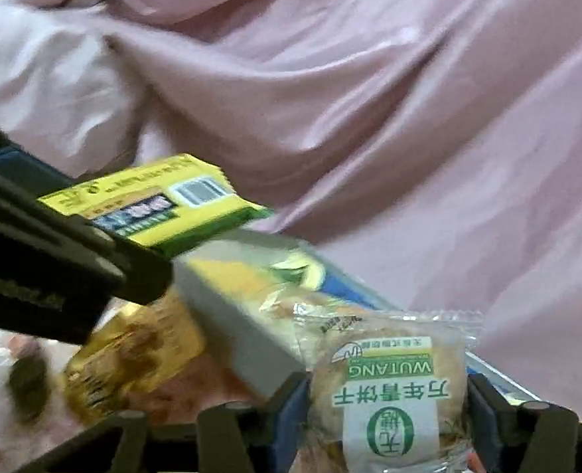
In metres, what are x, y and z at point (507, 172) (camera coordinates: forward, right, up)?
(0.555, 0.261, 0.081)

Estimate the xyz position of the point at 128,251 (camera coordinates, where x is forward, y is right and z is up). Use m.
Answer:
(0.151, -0.052, -0.004)

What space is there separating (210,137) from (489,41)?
321 mm

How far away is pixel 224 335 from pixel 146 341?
0.165ft

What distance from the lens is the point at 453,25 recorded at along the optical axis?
497 mm

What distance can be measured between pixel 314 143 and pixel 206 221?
35.4 cm

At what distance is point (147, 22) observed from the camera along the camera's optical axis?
57.4cm

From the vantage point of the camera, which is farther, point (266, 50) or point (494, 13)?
point (266, 50)

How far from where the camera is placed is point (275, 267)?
1.663 feet

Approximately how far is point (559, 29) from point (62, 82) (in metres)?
0.565

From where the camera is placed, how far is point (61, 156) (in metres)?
0.453

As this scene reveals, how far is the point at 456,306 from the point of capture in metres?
0.538

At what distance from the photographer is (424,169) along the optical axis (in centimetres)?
59.5

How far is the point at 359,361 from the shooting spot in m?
0.124

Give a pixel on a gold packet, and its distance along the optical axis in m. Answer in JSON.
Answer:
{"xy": [135, 363], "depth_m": 0.269}

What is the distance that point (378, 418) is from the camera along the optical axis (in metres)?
0.114

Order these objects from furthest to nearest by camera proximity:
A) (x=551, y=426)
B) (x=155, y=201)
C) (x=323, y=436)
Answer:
(x=155, y=201), (x=323, y=436), (x=551, y=426)

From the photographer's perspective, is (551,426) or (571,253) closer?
(551,426)
